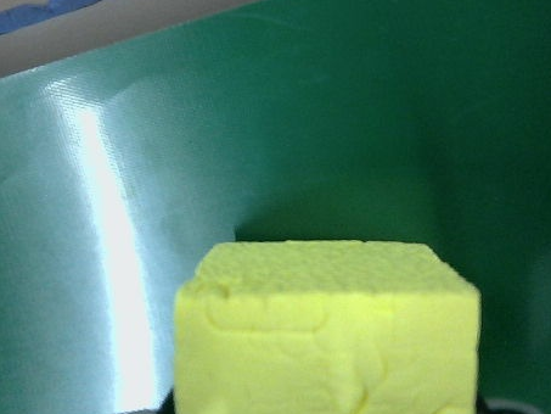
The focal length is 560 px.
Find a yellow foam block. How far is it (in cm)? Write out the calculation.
Position in the image: (324, 348)
Opposite edges: (176, 349), (476, 349)
Span in the image = 476 - 176 = 300 px
Actual span ≈ 6.0 cm
Depth = focal length × actual span / span in the image = 560 × 6.0 / 300 = 11.2 cm
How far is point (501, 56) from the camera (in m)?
0.160
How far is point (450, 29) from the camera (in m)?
0.161
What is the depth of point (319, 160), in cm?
17.1
